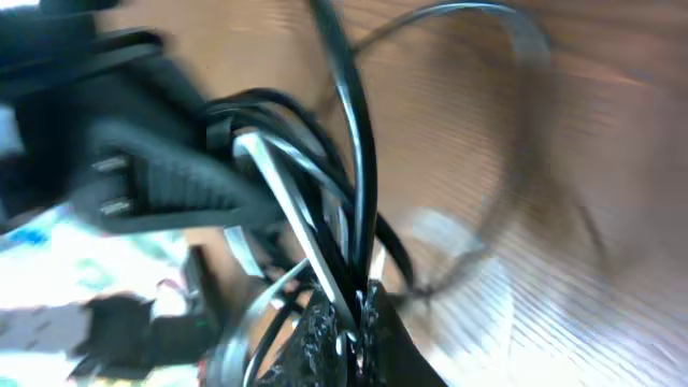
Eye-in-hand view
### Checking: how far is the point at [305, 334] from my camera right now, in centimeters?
6.9 cm

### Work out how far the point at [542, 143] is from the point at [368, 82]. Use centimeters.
18.2 cm

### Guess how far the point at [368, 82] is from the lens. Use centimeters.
33.2 cm

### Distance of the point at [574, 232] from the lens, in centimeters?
17.1 cm

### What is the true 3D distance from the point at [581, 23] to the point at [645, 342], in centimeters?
16.0 cm

